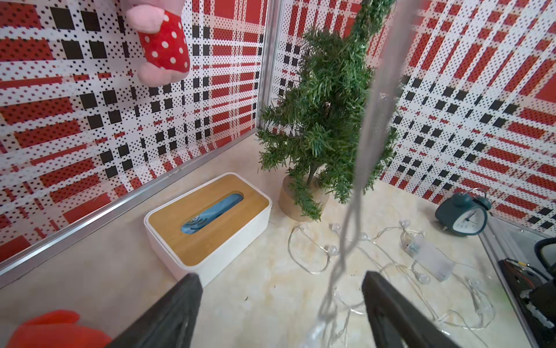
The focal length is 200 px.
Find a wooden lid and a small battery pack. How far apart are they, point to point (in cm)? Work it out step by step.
Wooden lid: at (194, 247), depth ≈ 27.2 cm
Small battery pack: at (421, 249), depth ≈ 40.8 cm
Offset across the image ≈ 41.8 cm
Depth offset = 40.8 − 27.2 = 13.6 cm
Straight-line distance = √(offset across the image² + depth offset²) = √(41.8² + 13.6²) = 44.0 cm
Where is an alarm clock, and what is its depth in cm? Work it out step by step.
Location: (462, 215)
Edges: (453, 195), (481, 230)
Size in the image = √((481 − 453)² + (230 − 195)²) = 45 px
Actual size ≈ 10.8 cm
Distance from the camera = focal length × actual size / size in the image = 200 × 10.8 / 45 = 48.0 cm
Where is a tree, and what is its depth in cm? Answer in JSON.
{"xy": [319, 109], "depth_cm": 32.8}
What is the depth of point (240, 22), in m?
0.521
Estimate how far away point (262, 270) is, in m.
0.327
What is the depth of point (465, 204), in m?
0.455
